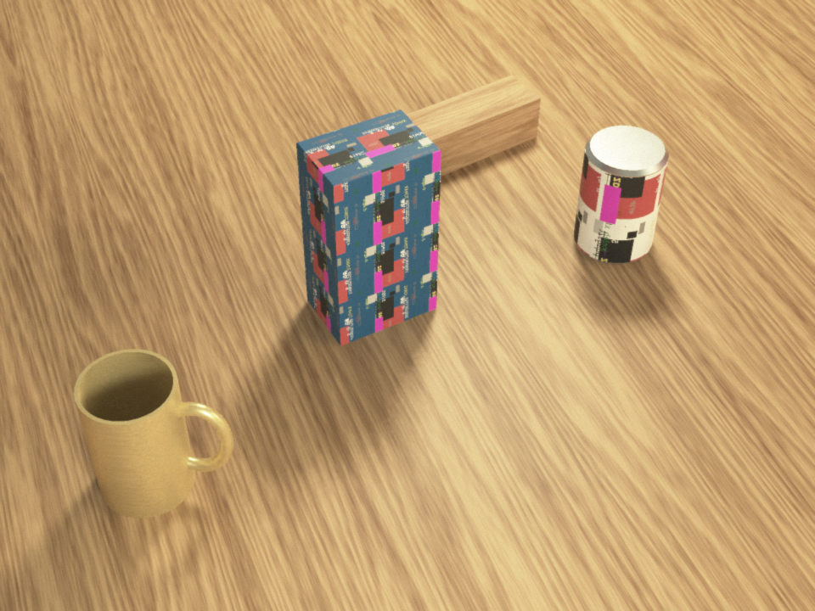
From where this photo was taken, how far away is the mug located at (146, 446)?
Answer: 86.2 cm.
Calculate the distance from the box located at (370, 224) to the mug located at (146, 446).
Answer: 25.3 cm.
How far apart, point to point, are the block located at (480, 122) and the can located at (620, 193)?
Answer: 20.1 cm.
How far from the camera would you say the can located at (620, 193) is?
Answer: 106.4 cm.
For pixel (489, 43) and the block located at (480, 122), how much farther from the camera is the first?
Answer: 19.4 cm.
